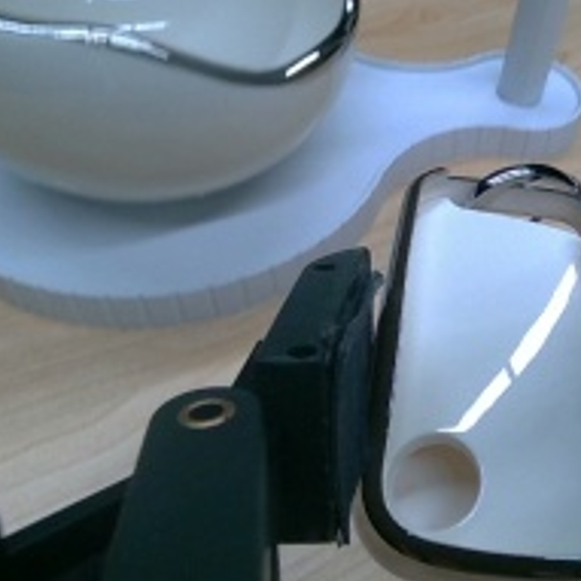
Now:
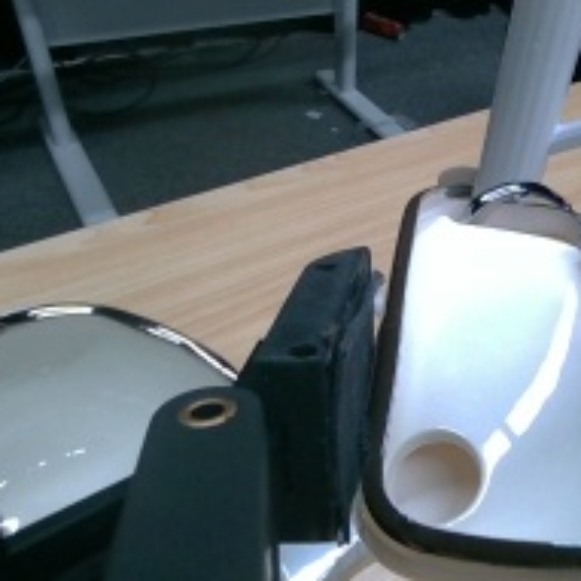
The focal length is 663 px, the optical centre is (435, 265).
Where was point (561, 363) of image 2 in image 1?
moved
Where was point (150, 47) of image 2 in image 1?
out of view
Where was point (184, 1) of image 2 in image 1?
out of view
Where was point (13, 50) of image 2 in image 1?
out of view
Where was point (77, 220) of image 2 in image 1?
hidden
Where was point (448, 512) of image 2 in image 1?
moved
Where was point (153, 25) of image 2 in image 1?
out of view
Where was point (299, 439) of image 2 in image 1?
on the gripper
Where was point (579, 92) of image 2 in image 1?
out of view
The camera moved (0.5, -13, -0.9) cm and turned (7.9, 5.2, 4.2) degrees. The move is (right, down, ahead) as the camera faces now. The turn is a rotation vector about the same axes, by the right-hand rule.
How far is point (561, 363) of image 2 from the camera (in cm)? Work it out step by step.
Match in image 1: it moved, so can't triangulate
Estimated depth ≈ 9.5 cm
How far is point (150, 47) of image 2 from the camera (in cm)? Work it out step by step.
Match in image 1: out of view, so can't triangulate
Estimated depth ≈ 197.0 cm
